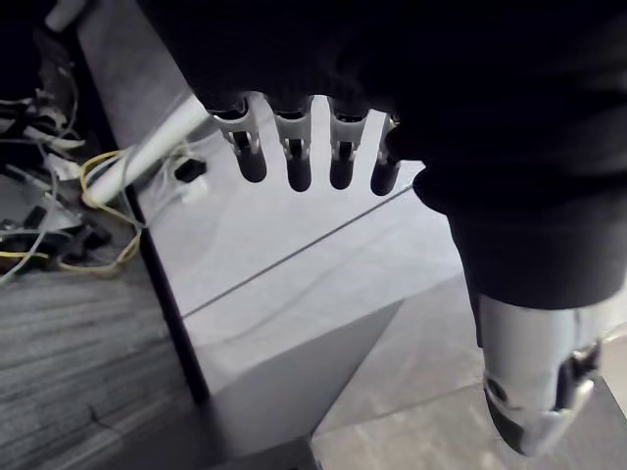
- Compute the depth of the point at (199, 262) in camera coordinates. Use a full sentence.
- From where the picture was taken, the point at (199, 262) is about 805 mm away.
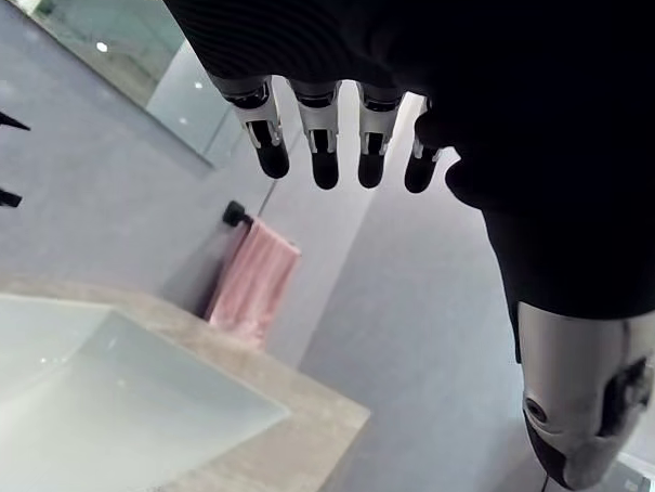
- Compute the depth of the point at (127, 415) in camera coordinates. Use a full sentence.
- From where the picture was taken, the point at (127, 415) is about 380 mm away.
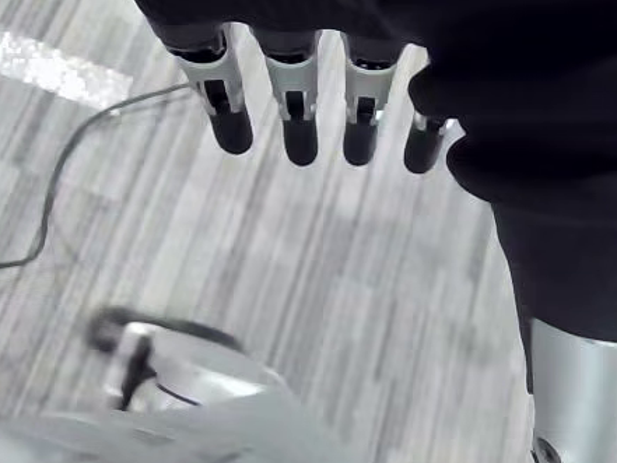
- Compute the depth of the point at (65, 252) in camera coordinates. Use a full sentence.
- From where the picture was taken, the point at (65, 252) is about 563 mm away.
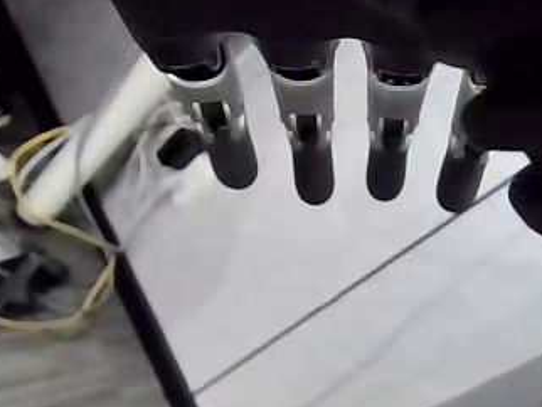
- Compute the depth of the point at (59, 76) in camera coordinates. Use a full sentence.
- From where the picture was taken, the point at (59, 76) is about 1099 mm away.
